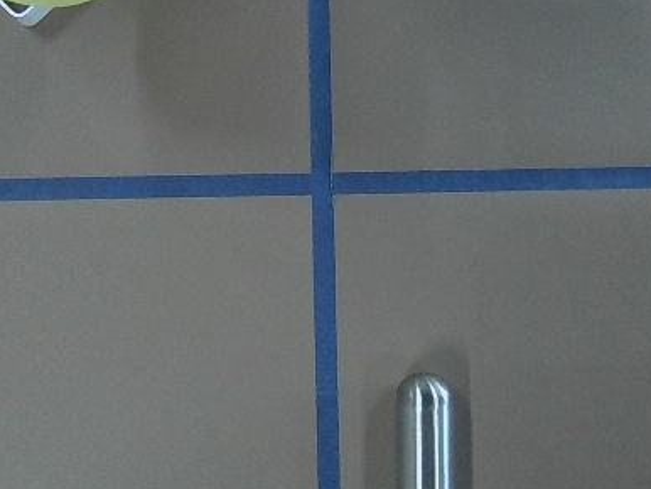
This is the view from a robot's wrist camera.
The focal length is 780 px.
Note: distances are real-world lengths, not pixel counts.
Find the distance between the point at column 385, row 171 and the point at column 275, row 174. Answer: 4.9 centimetres
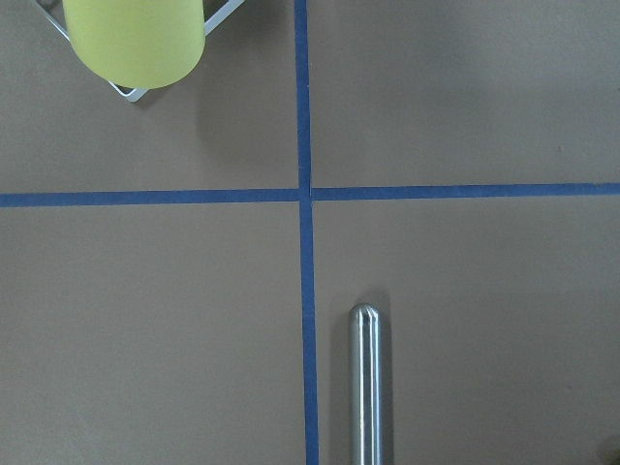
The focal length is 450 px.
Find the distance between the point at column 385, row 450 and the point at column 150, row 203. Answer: 26.1 centimetres
